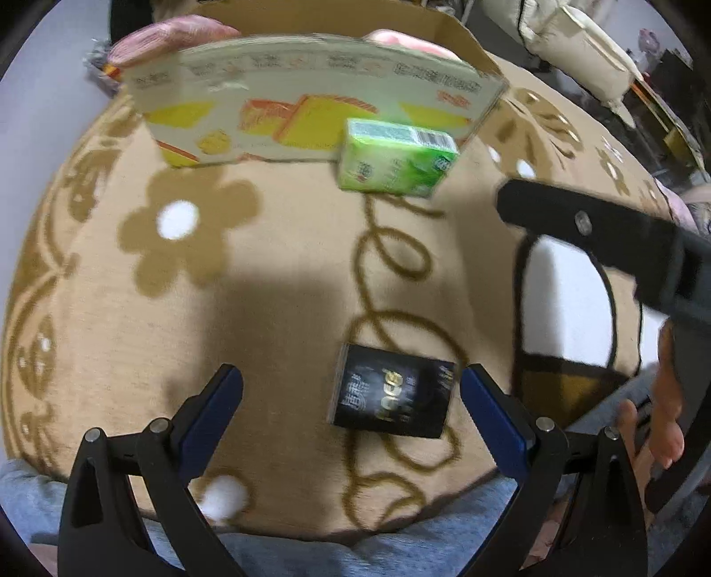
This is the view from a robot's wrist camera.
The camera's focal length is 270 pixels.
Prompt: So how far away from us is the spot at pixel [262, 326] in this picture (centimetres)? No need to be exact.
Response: The depth is 16 centimetres.

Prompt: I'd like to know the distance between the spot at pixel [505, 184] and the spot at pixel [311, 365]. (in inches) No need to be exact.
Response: I'd say 5 inches.

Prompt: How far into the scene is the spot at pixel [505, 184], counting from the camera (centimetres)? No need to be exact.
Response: Its depth is about 8 centimetres.

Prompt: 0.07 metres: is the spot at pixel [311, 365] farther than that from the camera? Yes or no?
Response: yes

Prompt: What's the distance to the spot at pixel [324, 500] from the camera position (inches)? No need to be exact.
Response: Roughly 5 inches.

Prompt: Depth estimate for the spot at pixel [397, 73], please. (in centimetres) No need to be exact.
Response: The camera is 12 centimetres from the spot at pixel [397, 73].

